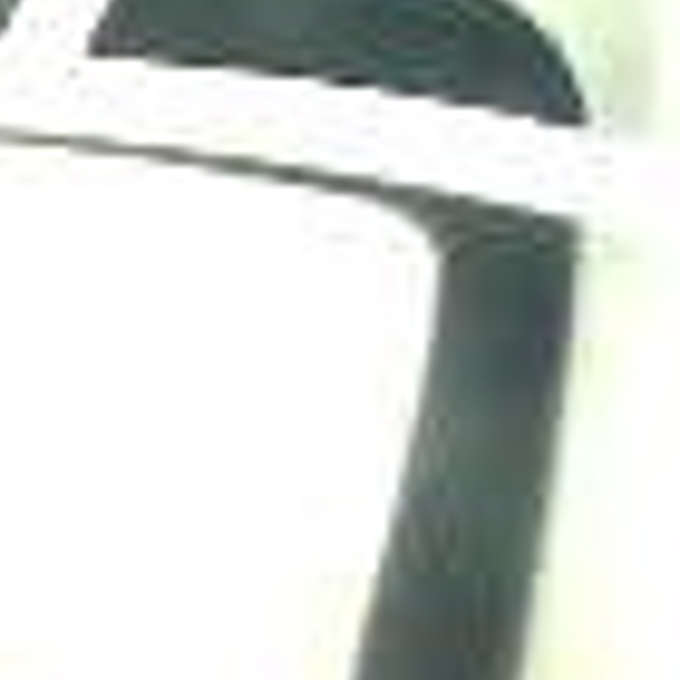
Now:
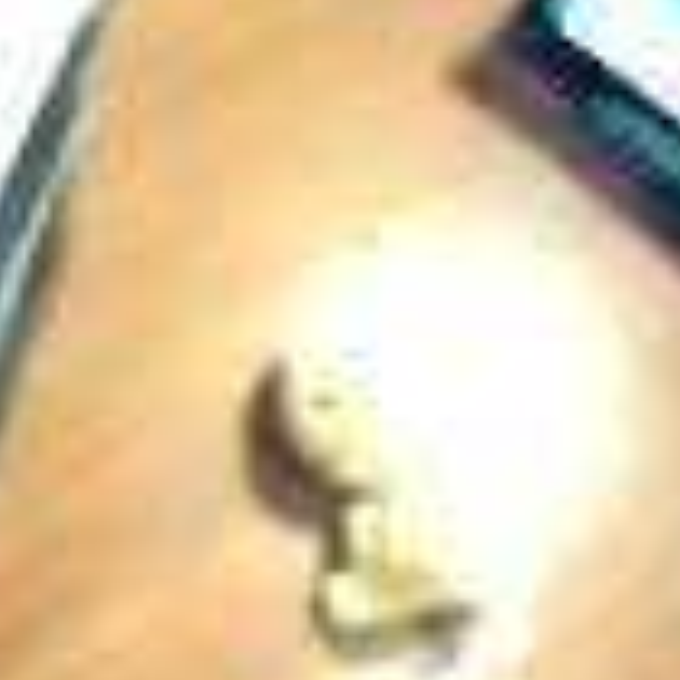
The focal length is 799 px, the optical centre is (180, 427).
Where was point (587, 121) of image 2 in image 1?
out of view
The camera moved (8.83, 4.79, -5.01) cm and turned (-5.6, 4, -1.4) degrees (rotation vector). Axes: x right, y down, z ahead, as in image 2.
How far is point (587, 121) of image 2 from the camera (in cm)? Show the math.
In image 1: out of view, so can't triangulate
Depth: about 25.9 cm
